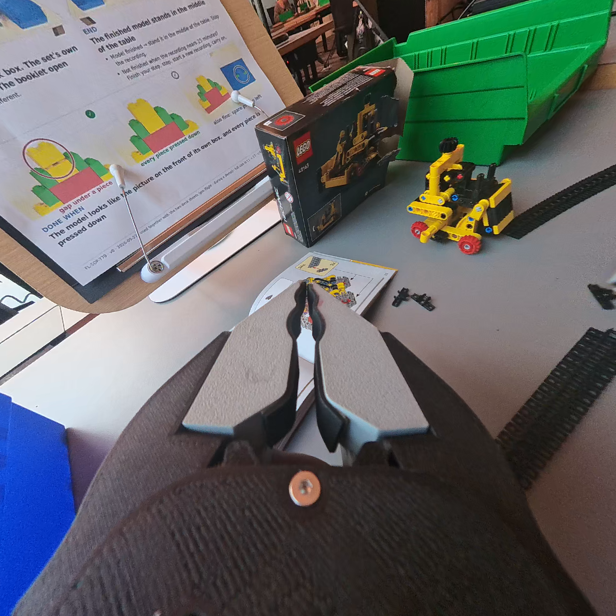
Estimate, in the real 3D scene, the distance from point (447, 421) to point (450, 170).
about 22.4 centimeters

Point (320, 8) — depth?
about 341.2 centimeters

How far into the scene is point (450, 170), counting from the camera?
about 21.6 centimeters

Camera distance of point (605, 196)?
about 22.6 centimeters

